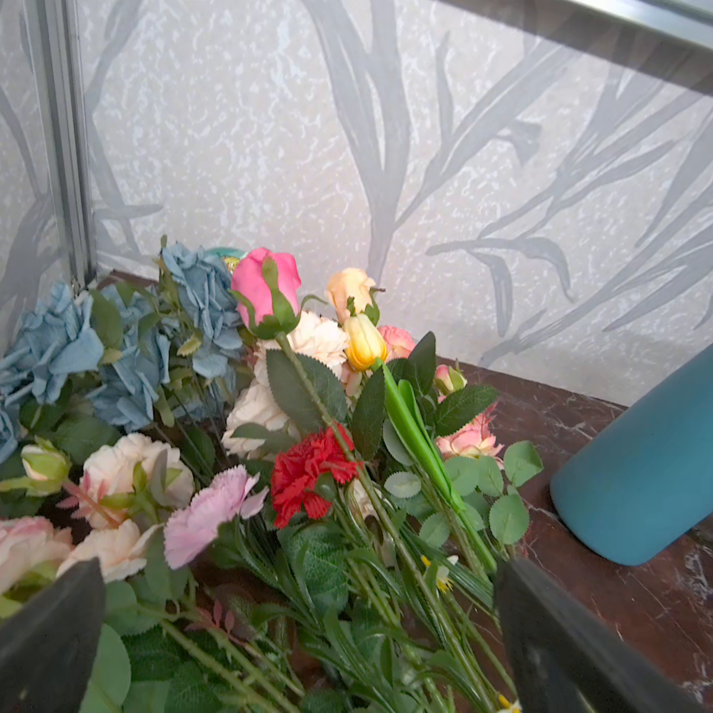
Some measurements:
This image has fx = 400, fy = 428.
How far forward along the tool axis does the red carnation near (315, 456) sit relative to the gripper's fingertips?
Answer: 124mm.
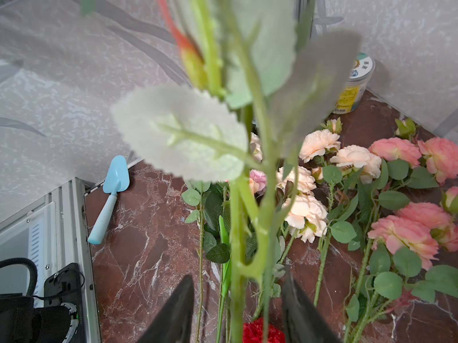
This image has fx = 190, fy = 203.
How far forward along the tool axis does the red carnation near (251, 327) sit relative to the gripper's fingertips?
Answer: 93mm.
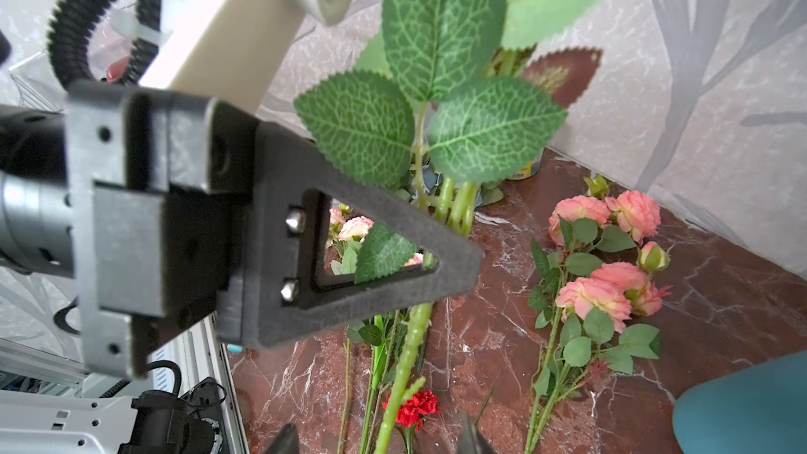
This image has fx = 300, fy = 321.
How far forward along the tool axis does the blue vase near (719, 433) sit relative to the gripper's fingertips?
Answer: 115mm.
